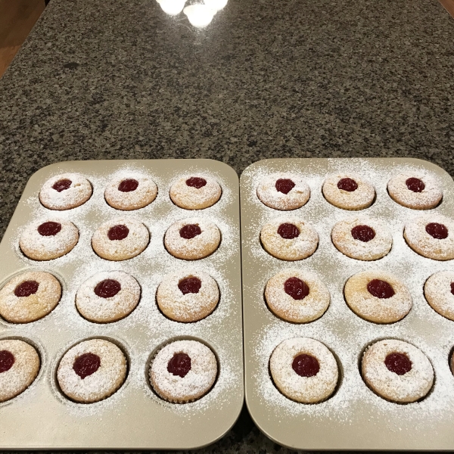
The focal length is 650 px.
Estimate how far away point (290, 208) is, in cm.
72.9
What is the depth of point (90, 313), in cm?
63.5
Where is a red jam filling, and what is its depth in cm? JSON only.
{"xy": [398, 363], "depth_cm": 59.6}
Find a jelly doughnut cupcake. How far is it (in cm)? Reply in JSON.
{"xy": [397, 371], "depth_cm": 59.3}
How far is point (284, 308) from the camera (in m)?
0.63
